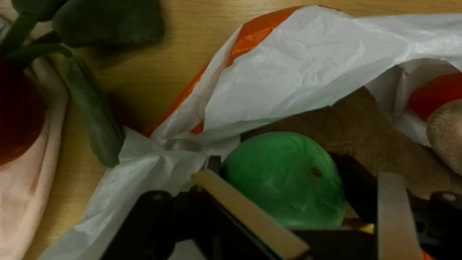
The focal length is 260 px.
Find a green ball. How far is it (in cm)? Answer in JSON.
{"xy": [279, 168], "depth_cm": 12.9}
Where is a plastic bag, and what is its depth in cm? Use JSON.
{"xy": [316, 52], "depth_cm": 15.7}
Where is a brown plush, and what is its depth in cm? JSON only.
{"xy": [348, 126], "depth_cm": 18.9}
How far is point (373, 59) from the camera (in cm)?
14.9
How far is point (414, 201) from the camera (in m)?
0.115
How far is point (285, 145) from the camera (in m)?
0.136
